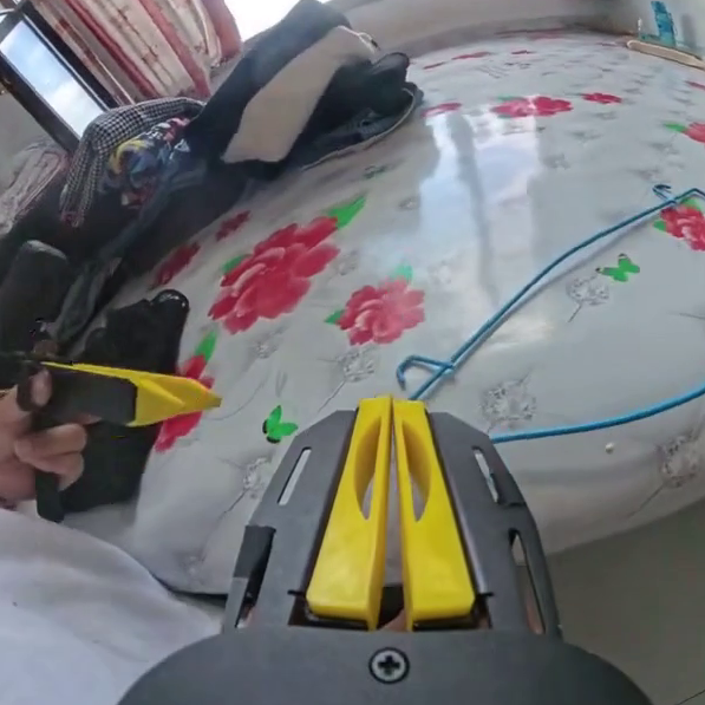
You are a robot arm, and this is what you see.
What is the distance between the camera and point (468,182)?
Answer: Estimated at 0.416 m.
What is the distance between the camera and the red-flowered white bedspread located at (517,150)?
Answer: Estimated at 0.428 m.
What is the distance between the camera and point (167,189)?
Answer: Estimated at 0.710 m.
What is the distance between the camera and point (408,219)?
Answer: Estimated at 0.412 m.
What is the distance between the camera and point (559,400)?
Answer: Estimated at 0.205 m.
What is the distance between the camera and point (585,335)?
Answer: Estimated at 0.223 m.
